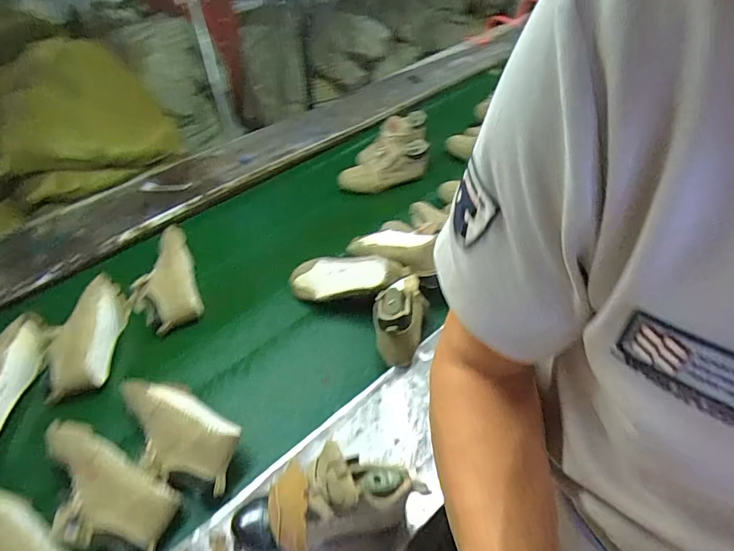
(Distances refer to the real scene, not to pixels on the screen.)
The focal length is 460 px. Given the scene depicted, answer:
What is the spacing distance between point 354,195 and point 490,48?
1.096 metres

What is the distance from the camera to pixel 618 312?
200mm

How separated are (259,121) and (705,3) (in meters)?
2.617

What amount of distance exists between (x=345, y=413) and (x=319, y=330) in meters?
0.253

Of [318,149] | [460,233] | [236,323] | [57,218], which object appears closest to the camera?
[460,233]

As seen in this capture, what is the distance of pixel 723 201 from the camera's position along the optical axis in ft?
0.531

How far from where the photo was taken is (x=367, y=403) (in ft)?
2.738

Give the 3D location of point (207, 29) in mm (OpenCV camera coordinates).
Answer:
(-816, -1258, 2305)

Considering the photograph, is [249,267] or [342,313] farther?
[249,267]

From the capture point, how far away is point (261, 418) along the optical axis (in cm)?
89.6

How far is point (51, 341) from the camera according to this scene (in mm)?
929

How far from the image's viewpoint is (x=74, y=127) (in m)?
1.676

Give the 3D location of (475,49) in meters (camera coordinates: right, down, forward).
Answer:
(0.453, -0.952, 1.953)

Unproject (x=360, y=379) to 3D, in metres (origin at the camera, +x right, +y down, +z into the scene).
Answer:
(-0.015, 0.217, 0.953)

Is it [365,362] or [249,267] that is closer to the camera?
[365,362]

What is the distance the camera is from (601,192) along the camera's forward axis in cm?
18.7

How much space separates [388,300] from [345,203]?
577 mm

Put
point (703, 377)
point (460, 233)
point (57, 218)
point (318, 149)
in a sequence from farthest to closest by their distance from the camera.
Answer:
1. point (318, 149)
2. point (57, 218)
3. point (460, 233)
4. point (703, 377)

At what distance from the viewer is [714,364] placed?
18.3 centimetres

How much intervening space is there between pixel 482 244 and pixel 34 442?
0.964m

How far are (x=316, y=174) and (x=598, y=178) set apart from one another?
1355 mm

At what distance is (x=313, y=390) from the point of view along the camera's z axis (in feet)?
3.099

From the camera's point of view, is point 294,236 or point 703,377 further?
point 294,236
